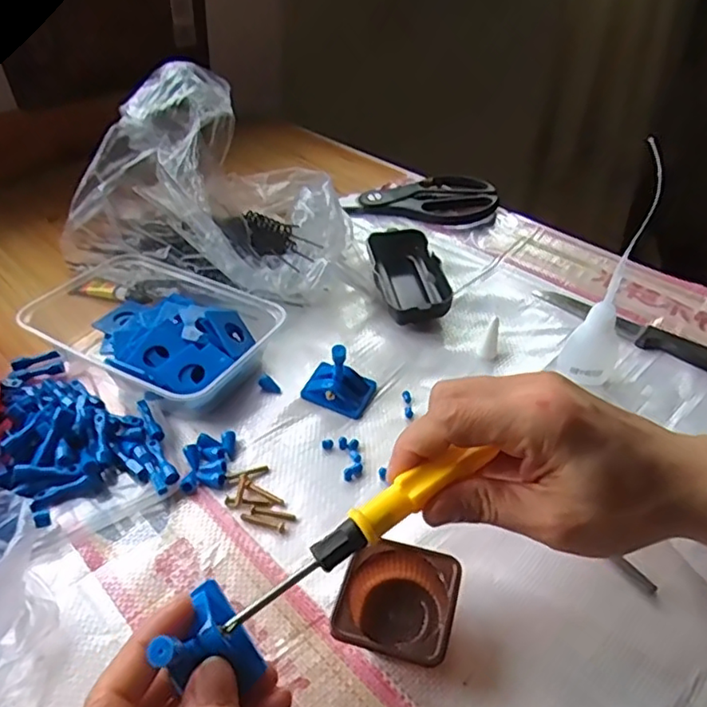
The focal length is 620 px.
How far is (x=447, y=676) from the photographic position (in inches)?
11.31

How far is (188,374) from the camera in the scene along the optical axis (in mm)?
415

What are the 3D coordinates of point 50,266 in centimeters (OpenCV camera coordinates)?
(-27.8, -8.0, 56.8)

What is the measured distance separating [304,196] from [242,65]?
1.398 ft

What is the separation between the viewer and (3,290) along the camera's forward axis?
54.2 cm

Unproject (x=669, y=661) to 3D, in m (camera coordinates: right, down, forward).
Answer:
(0.149, 0.145, 0.291)

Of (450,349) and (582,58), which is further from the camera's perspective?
(582,58)

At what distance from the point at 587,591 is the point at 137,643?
21.7 cm

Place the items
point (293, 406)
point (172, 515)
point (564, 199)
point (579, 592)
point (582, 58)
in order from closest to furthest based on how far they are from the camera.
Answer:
1. point (579, 592)
2. point (172, 515)
3. point (293, 406)
4. point (582, 58)
5. point (564, 199)

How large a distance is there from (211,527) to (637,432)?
0.756 feet

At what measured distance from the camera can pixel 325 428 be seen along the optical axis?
1.331ft

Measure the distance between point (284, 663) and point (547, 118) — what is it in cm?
145.6

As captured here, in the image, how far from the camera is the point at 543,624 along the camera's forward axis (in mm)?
303

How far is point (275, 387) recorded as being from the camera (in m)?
0.434

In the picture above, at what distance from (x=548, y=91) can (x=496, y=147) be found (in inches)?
6.46

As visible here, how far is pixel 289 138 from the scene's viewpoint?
768 mm

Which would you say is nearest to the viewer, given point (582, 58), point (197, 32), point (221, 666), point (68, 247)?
point (221, 666)

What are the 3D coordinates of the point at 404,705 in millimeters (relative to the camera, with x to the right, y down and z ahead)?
(23, 159, 279)

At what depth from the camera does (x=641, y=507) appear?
259 millimetres

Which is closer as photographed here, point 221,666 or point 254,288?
point 221,666

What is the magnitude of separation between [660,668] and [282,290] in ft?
1.099

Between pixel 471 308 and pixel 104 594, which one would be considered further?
pixel 471 308

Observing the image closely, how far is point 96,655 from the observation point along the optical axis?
0.302 m
